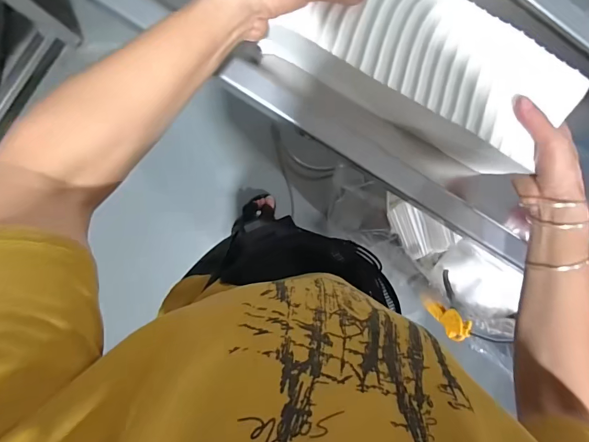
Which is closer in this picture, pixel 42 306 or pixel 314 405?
pixel 42 306

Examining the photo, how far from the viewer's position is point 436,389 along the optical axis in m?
0.255

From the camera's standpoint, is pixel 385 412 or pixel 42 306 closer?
pixel 42 306

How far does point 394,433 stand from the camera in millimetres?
224

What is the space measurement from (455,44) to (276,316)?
31.7 cm

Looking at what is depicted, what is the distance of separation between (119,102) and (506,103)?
35.7 centimetres

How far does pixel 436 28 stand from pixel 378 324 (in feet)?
0.958

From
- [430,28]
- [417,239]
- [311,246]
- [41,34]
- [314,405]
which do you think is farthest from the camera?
[41,34]

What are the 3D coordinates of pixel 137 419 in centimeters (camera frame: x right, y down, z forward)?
(-6.8, 8.7, 17.8)

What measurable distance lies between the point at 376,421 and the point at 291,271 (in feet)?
0.866

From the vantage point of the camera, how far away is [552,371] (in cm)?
35.7

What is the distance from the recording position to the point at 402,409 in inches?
9.52

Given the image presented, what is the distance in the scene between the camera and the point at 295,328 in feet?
0.849

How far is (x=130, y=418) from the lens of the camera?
0.178 metres

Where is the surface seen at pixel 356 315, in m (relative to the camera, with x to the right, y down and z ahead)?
(0.048, 0.072, 0.296)

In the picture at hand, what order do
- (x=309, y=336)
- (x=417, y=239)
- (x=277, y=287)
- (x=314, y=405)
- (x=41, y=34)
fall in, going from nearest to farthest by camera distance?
1. (x=314, y=405)
2. (x=309, y=336)
3. (x=277, y=287)
4. (x=417, y=239)
5. (x=41, y=34)

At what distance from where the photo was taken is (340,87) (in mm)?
501

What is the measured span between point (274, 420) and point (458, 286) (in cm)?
74.5

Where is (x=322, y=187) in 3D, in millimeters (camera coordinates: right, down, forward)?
(97, -113, 1332)

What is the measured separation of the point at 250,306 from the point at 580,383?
0.322m

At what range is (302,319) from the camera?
0.269m

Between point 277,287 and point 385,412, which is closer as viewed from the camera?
point 385,412

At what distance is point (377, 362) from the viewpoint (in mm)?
267
